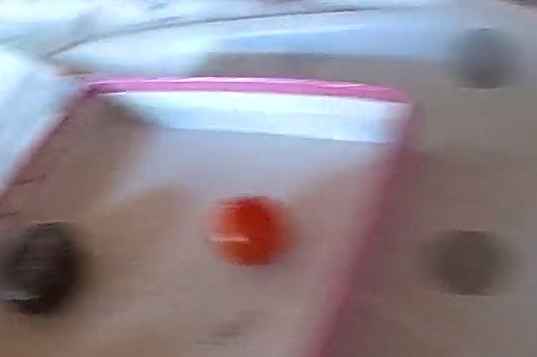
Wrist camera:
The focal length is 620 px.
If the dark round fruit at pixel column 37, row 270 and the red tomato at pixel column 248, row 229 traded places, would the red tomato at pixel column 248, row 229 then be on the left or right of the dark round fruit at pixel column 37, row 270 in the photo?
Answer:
left
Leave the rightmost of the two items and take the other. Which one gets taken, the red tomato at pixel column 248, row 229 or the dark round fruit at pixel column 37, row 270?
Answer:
the dark round fruit
